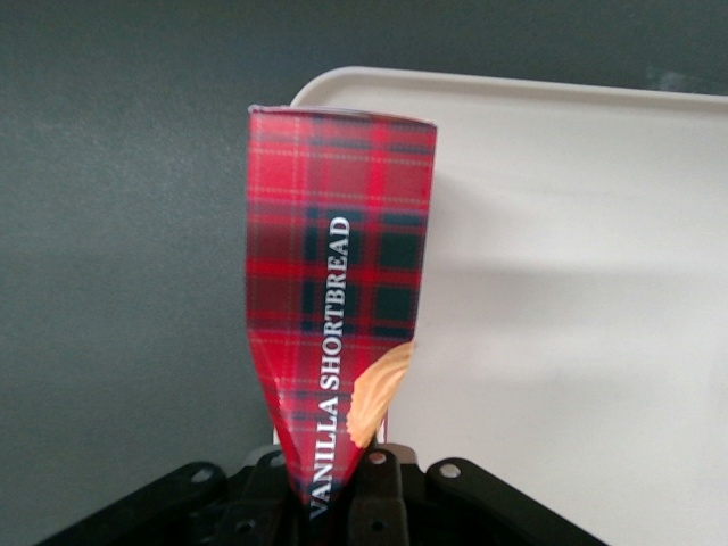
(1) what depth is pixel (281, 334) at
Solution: 0.107 m
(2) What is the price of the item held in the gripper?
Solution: The photo cannot show that.
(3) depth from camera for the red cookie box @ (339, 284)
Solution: 0.105 m
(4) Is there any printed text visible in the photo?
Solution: Yes, there is.
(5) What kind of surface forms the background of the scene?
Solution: The background is a plain, dark grey-green surface.
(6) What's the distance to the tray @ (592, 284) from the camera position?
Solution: 0.237 m
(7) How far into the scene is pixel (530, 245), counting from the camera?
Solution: 0.231 m
